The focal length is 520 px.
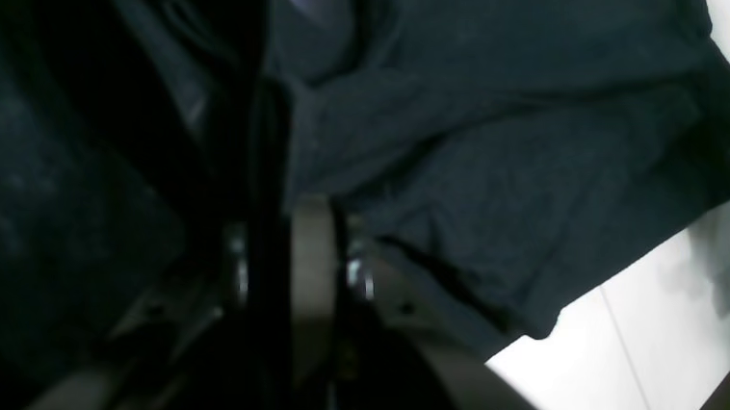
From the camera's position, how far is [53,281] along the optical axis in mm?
126

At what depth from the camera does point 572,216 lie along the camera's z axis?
25.1 cm

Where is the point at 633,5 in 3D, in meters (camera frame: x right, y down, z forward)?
(0.137, -0.104, 0.303)

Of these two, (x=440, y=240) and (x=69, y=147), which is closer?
(x=69, y=147)

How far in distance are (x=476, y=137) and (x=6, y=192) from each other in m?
0.173

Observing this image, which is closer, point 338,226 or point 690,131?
point 338,226

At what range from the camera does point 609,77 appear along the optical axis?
0.277 metres

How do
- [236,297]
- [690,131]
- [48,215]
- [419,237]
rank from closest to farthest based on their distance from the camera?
1. [236,297]
2. [48,215]
3. [419,237]
4. [690,131]

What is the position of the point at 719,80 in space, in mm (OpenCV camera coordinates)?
(197, -69, 331)

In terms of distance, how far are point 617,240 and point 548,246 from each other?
0.171 feet

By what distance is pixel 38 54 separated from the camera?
0.131 meters

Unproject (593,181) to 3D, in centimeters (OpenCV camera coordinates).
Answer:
(10.4, -1.0, 26.2)

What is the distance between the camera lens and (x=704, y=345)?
1.052 ft

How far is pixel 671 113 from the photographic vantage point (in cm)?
30.5

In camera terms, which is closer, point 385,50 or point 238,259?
point 238,259

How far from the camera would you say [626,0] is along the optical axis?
0.300 metres

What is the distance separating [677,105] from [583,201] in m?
0.100

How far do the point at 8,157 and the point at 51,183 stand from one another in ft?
0.053

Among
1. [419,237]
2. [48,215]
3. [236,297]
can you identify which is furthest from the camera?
[419,237]

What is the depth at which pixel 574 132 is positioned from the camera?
0.860ft

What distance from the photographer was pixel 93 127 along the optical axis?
132 millimetres

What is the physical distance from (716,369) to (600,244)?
0.446 ft

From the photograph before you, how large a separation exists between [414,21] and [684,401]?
25.5cm
